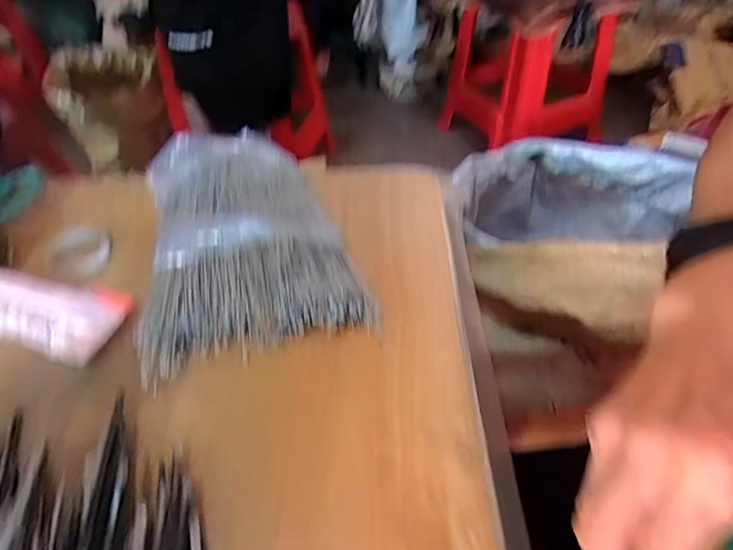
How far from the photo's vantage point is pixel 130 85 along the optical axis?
1.547 meters

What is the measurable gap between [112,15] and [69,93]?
0.523m

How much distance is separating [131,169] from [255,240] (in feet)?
4.492

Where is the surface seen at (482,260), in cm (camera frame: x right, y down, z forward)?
(10.9, -1.4, 46.0)

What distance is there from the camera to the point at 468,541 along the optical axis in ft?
0.781

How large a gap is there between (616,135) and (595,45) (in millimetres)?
508

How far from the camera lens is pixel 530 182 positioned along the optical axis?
72.5 centimetres

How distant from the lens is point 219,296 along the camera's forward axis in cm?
33.0

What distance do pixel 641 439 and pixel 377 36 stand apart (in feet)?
6.226

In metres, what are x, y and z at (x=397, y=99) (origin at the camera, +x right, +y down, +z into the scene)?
(0.134, -0.751, 2.093)

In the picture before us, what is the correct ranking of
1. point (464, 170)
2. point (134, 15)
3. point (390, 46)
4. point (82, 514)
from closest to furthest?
1. point (82, 514)
2. point (464, 170)
3. point (134, 15)
4. point (390, 46)

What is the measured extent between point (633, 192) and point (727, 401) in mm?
498

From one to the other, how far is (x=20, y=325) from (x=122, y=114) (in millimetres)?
1464

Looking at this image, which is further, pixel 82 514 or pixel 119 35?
pixel 119 35

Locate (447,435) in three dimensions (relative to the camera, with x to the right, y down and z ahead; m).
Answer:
(0.045, 0.090, 0.274)

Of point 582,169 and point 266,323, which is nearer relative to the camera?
point 266,323

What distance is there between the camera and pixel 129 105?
1.555 meters

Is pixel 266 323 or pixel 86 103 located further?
pixel 86 103

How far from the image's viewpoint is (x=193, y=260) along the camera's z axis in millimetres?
342

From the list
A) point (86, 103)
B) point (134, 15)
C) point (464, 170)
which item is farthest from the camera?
point (134, 15)

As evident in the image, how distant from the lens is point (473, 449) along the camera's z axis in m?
0.268

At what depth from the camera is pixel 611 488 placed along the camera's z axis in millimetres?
208

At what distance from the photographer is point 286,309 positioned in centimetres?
32.9
